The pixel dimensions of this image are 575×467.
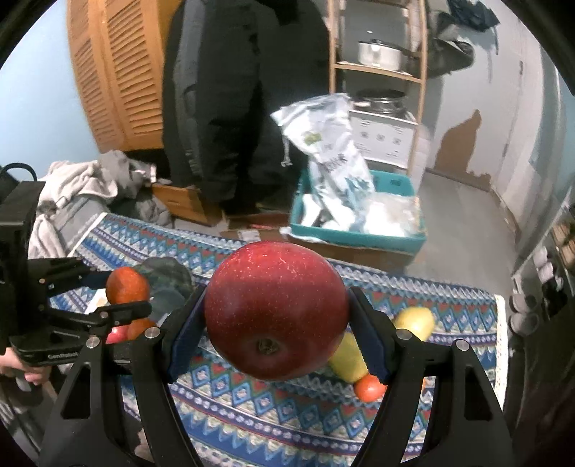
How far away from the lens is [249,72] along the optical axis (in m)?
0.451

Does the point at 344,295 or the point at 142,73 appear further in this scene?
the point at 142,73

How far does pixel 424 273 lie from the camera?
800 millimetres

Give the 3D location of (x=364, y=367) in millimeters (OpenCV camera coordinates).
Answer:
(122, 190, 254)

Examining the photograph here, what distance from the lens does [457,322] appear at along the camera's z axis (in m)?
0.296

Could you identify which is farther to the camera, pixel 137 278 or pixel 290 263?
pixel 137 278

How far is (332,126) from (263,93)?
8.01 inches

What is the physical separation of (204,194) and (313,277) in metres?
0.653

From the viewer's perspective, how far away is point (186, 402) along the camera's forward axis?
9.52 inches

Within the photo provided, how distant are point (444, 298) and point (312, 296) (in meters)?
0.409

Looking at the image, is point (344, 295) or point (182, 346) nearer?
point (182, 346)

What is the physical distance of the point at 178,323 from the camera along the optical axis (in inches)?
2.96

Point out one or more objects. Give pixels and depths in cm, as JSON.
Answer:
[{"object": "cloth", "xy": [251, 412], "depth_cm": 24.9}]

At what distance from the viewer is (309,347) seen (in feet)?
0.259

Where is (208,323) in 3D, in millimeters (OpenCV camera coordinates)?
(-30, 40, 88)

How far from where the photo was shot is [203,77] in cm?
44.4

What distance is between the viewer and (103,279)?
16.7 cm

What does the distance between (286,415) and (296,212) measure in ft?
1.512
